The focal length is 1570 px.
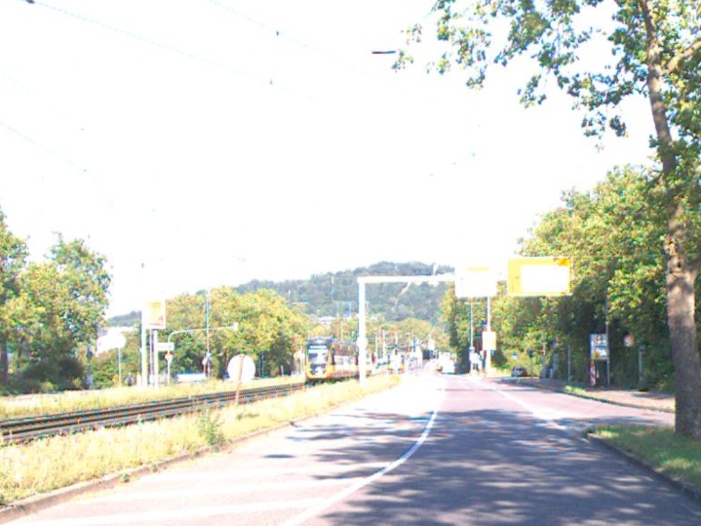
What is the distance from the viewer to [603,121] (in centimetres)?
2987

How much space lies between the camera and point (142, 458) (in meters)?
22.1

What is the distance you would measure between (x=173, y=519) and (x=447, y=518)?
2773 millimetres

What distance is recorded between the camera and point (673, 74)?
30.3m

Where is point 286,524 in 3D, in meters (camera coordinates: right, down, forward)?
(-0.63, 2.44, 15.52)

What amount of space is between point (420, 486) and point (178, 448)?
6.18 metres

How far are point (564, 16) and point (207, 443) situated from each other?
9.24m

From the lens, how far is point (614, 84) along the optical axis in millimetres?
29611

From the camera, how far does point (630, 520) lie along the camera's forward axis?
1589cm

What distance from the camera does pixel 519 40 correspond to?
25.0 meters

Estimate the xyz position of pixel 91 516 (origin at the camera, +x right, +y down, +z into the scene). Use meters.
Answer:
(-2.63, 2.47, 16.29)

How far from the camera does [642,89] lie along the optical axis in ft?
96.7

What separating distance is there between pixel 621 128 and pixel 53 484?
15.6 metres

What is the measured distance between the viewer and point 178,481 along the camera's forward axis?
836 inches

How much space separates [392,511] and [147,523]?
2737 mm

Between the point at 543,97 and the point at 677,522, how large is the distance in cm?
1193

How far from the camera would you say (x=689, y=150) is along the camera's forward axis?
25.9 meters

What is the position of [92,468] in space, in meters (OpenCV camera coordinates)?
(-3.19, 2.43, 19.88)
